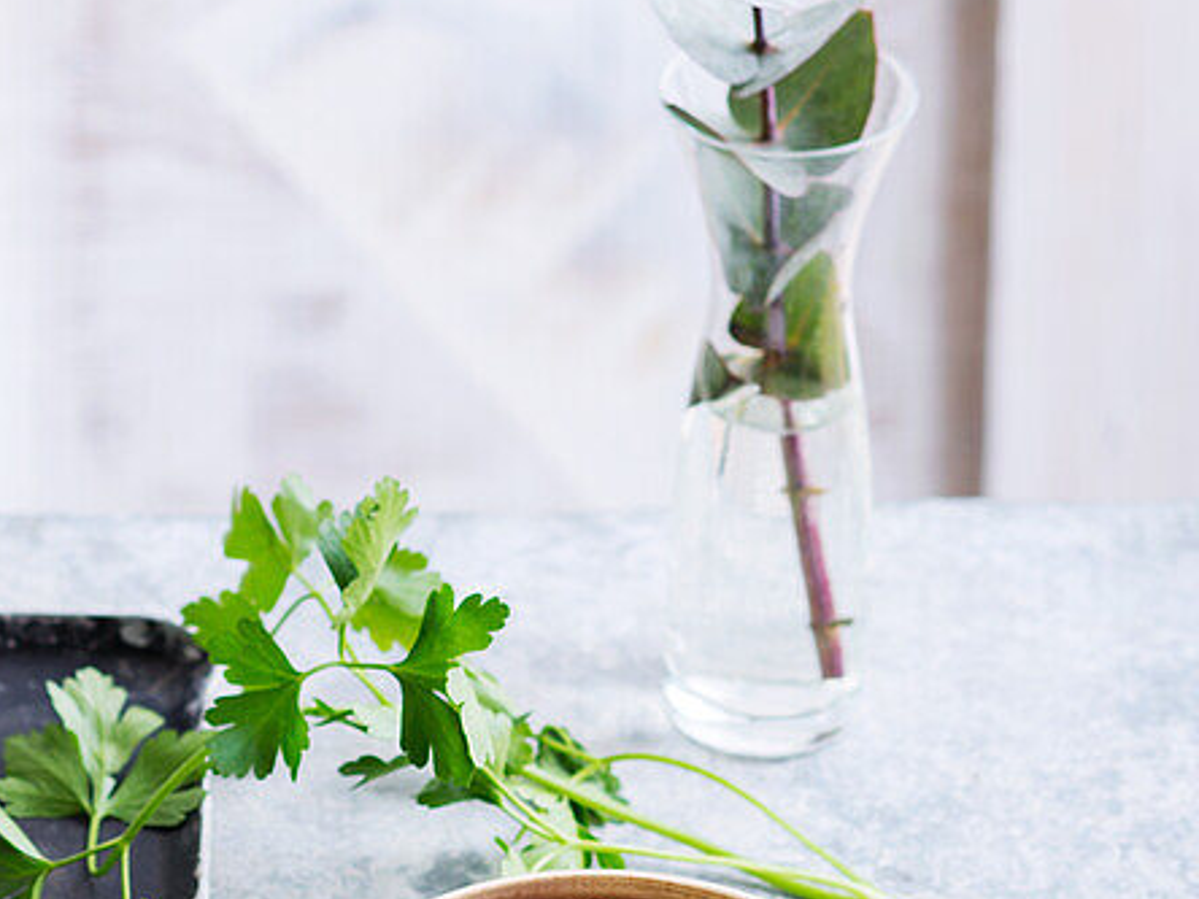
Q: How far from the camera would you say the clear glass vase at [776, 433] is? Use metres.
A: The depth is 1.142 metres.
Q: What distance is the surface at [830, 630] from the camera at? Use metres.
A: Looks like 1.167 metres.
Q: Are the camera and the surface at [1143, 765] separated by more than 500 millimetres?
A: yes
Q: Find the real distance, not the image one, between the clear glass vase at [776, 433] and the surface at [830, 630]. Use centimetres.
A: I get 6.3 centimetres.
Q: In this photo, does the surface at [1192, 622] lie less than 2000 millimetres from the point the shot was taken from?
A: yes
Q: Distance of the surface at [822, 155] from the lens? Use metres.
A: 1.080 metres.
